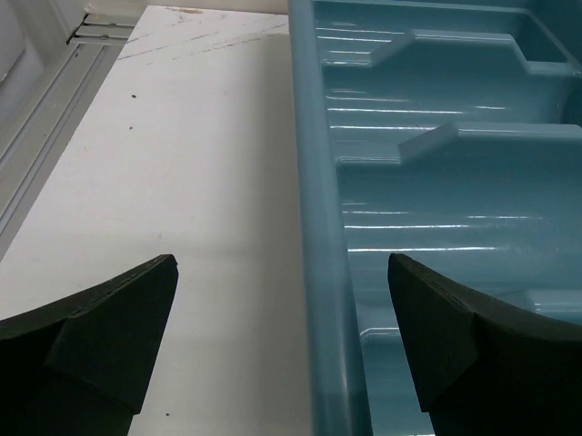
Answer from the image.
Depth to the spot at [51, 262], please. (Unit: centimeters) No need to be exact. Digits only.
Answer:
24
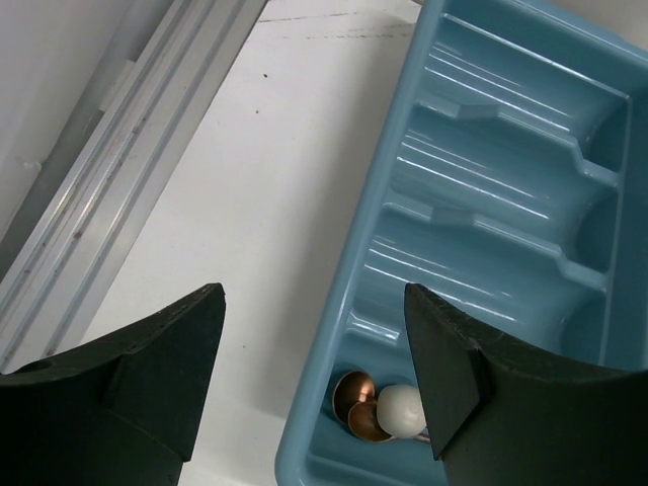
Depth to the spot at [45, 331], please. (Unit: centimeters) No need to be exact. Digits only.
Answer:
36
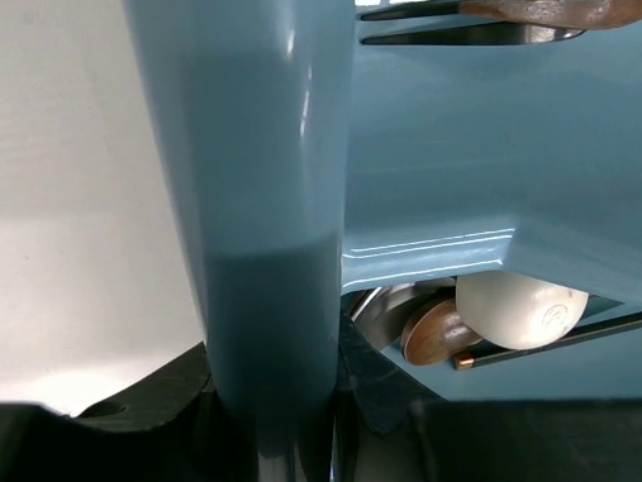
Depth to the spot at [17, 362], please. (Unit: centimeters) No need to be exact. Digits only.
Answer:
19
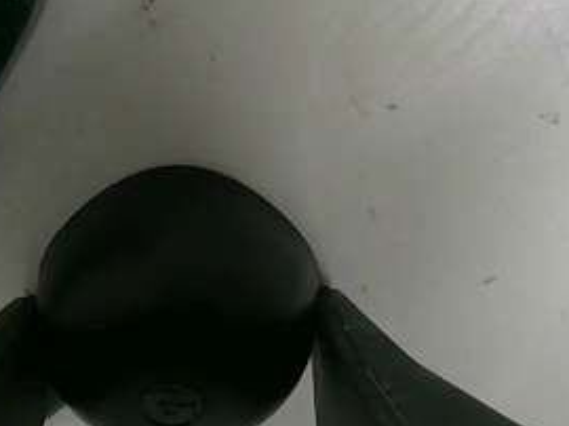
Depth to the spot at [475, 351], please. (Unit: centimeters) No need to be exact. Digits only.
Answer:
16
